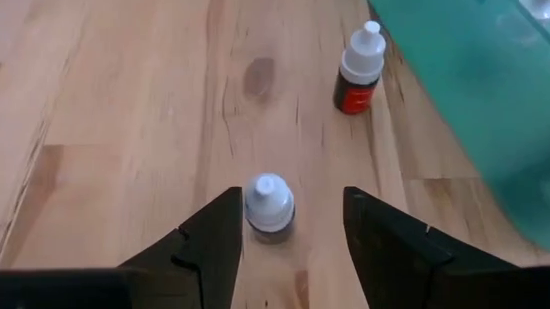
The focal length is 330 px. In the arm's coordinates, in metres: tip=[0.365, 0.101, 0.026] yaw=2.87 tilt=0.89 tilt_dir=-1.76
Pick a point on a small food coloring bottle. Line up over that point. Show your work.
Small food coloring bottle: pixel (268, 207)
Where the gripper would land: (299, 229)
Offset right in the picture ≈ -0.010 m
Offset up in the picture ≈ -0.003 m
Picture right, in the arm's axes = (cos(yaw), sin(yaw)) = (cos(2.87), sin(2.87)) = (-0.963, 0.268)
Picture up, in the arm's axes = (-sin(yaw), cos(yaw)) = (-0.268, -0.963)
Move = offset right * picture right + offset up * picture up = -0.010 * (-0.963, 0.268) + (-0.003) * (-0.268, -0.963) = (0.010, 0.000) m
New position = tip + move = (0.365, 0.101) + (0.010, 0.000) = (0.375, 0.101) m
Distance to move = sqrt(0.010^2 + 0.000^2) = 0.010 m
Lined up before moving (within 0.02 m)? 0.010 < 0.02, so yes
